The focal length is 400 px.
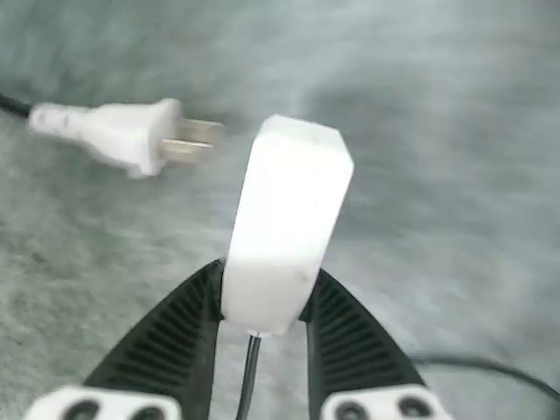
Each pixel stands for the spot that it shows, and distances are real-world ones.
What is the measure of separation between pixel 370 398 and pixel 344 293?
35 millimetres

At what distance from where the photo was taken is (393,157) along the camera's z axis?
0.136 m

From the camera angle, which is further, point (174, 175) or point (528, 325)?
point (528, 325)

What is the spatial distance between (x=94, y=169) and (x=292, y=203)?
3.20 inches

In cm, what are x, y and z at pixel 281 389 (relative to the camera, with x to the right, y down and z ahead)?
(0.3, 8.3, 18.0)

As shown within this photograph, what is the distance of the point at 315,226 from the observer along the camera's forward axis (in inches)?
3.86

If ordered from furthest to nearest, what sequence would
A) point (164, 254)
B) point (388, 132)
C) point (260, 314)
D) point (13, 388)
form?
point (13, 388) → point (164, 254) → point (388, 132) → point (260, 314)

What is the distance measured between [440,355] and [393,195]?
79 mm

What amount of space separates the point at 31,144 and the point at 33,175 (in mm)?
11

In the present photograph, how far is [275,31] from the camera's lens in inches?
4.75

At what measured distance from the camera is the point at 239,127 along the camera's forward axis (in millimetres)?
133

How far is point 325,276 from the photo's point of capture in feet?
0.378

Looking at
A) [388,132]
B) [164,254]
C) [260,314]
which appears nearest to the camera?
[260,314]

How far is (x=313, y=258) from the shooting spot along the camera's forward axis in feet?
0.335

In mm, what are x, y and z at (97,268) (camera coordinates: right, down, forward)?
(-69, 24, 155)

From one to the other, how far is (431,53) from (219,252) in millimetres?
99

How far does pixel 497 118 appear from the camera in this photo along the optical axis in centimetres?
13.0

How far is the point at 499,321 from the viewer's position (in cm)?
16.3

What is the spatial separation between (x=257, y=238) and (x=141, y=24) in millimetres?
76

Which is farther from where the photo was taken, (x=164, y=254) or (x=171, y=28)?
(x=164, y=254)

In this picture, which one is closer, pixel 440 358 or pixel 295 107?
pixel 295 107

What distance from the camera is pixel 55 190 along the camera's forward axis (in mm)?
143

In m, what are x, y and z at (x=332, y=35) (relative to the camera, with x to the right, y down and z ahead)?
(0.017, -0.052, 0.121)
